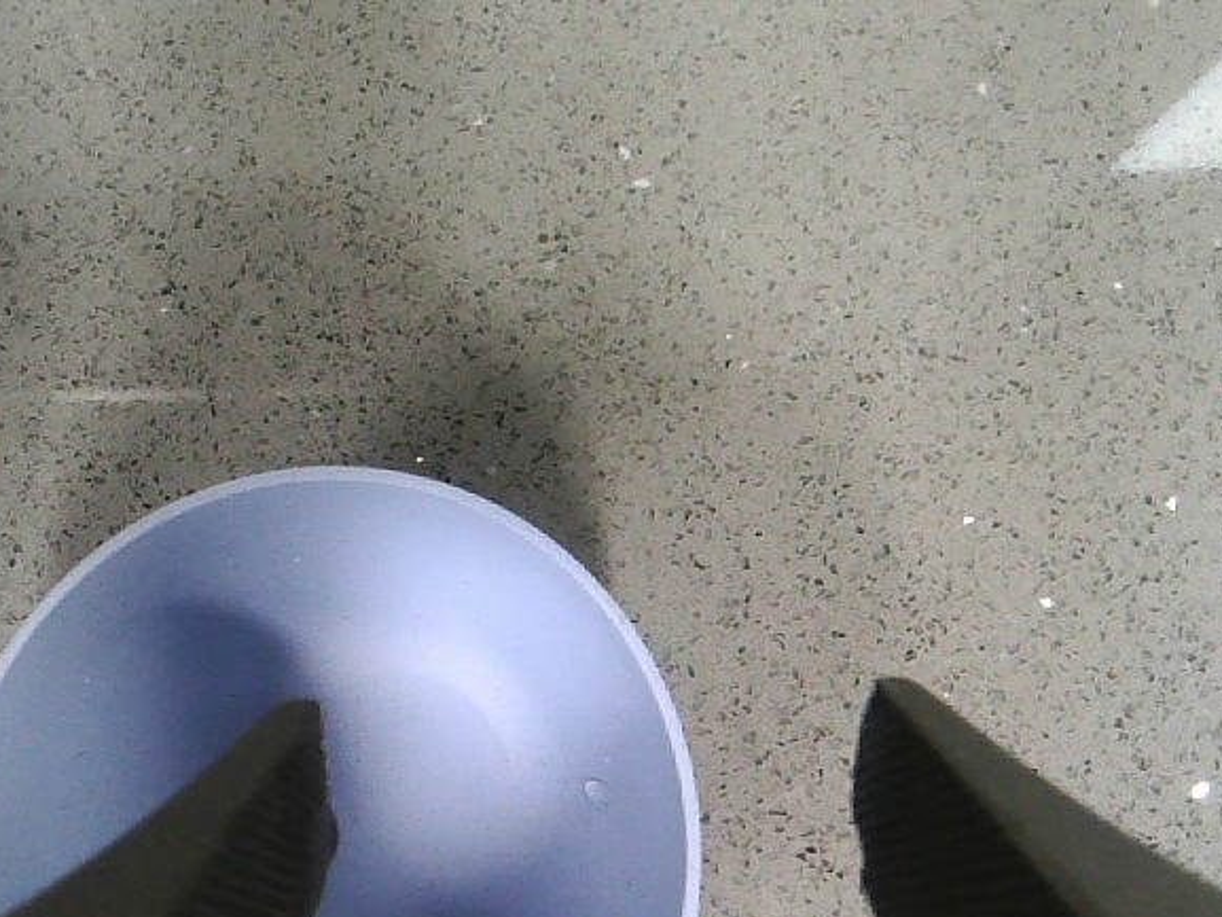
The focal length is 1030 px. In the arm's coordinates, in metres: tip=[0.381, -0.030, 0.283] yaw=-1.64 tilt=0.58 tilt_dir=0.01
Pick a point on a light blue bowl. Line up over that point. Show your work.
Light blue bowl: pixel (513, 877)
Going straight down, the gripper lands at: (629, 745)
Gap right in the image ≈ -0.030 m
Gap up in the image ≈ -0.031 m
Image right, in the arm's axes = (cos(yaw), sin(yaw)) = (cos(-1.64), sin(-1.64)) = (-0.069, -0.998)
Image up, in the arm's axes = (-sin(yaw), cos(yaw)) = (0.998, -0.069)
Move = gap right · image right + gap up · image up = -0.030 · (-0.069, -0.998) + (-0.031) · (0.998, -0.069) = (-0.029, 0.032) m
Goal = tip + move = (0.381, -0.030) + (-0.029, 0.032) = (0.352, 0.002) m
Length of the move = √((-0.029)² + 0.032²) = 0.043 m
Lined up to begin with (within 0.02 m)? 0.043 ≥ 0.02, so no
